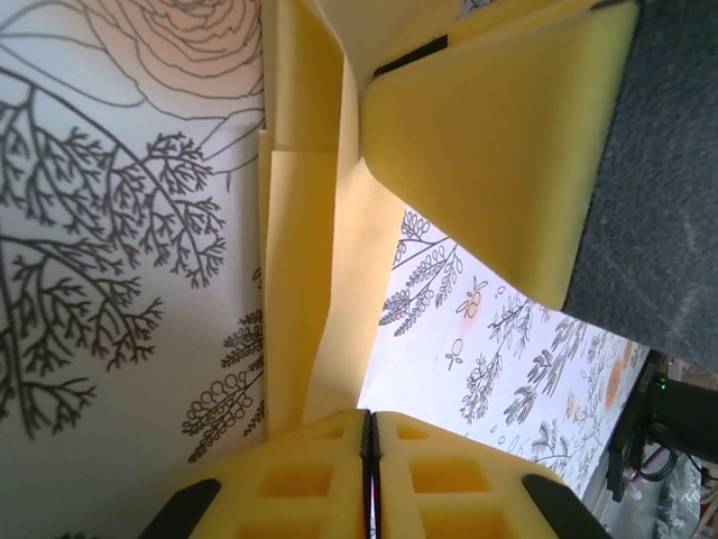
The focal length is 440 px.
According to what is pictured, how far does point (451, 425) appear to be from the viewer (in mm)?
140

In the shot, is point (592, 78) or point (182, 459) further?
point (182, 459)

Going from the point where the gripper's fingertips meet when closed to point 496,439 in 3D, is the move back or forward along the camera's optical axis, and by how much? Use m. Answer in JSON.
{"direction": "forward", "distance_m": 0.076}

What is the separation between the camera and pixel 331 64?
0.252 ft

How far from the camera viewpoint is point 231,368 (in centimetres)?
7.6

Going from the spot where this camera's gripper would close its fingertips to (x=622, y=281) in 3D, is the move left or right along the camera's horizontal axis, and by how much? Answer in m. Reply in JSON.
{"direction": "right", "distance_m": 0.030}

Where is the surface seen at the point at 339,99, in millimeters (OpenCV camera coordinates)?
(-4, -31, 79)

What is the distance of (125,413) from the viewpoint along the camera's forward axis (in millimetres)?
64

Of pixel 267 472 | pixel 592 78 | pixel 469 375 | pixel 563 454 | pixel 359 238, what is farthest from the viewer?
pixel 563 454

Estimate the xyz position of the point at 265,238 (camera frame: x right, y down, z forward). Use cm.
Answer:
(-1.7, -0.5, 7.6)

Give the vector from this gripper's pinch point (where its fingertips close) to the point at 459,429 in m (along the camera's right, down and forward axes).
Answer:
(0.030, 0.019, 0.052)

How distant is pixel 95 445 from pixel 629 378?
0.421 meters

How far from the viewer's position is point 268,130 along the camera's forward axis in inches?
2.89

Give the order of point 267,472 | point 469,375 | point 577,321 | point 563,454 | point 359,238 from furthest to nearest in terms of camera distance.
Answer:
point 563,454
point 577,321
point 469,375
point 359,238
point 267,472

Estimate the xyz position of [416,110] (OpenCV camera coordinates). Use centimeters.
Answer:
(0.8, -2.3, 6.2)

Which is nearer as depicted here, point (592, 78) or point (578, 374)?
point (592, 78)

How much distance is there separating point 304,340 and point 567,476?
0.251 m

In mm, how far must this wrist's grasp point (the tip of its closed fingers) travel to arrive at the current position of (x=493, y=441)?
95

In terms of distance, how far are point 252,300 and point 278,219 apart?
0.015 m

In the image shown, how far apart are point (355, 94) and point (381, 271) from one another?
3.7 centimetres

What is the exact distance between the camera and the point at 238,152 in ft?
0.232

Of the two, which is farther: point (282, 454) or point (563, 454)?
point (563, 454)

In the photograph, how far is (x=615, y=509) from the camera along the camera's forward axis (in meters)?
0.424

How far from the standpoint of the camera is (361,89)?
0.081 m

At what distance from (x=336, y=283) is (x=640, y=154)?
55mm

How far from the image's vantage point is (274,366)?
8.1 cm
